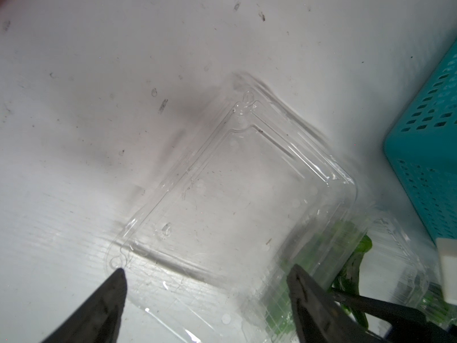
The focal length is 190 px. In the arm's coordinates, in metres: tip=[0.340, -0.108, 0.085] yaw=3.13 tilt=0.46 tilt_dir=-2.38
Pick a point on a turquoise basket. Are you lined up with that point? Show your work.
Turquoise basket: at (430, 120)
Where the gripper would land: (176, 220)
Offset right in the picture ≈ 0.252 m
Offset up in the picture ≈ 0.078 m
Picture right, in the arm's axes = (cos(yaw), sin(yaw)) = (cos(3.13), sin(3.13)) = (-1.000, 0.012)
Picture up, in the arm's axes = (-sin(yaw), cos(yaw)) = (-0.012, -1.000)
Move = offset right × picture right + offset up × picture up = 0.252 × (-1.000, 0.012) + 0.078 × (-0.012, -1.000) = (-0.253, -0.075) m
Goal = tip + move = (0.340, -0.108) + (-0.253, -0.075) = (0.087, -0.183) m
Length of the move = √((-0.253)² + (-0.075)²) = 0.264 m
Lined up (within 0.02 m)? 0.264 ≥ 0.02, so no
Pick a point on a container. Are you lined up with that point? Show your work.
Container: at (253, 203)
Where the gripper would land: (176, 220)
Offset right in the picture ≈ 0.074 m
Offset up in the picture ≈ 0.007 m
Picture right, in the arm's axes = (cos(yaw), sin(yaw)) = (cos(3.13), sin(3.13)) = (-1.000, 0.012)
Picture up, in the arm's axes = (-sin(yaw), cos(yaw)) = (-0.012, -1.000)
Move = offset right × picture right + offset up × picture up = 0.074 × (-1.000, 0.012) + 0.007 × (-0.012, -1.000) = (-0.074, -0.006) m
Goal = tip + move = (0.340, -0.108) + (-0.074, -0.006) = (0.266, -0.114) m
Length of the move = √((-0.074)² + (-0.006)²) = 0.074 m
Lined up (within 0.02 m)? 0.074 ≥ 0.02, so no
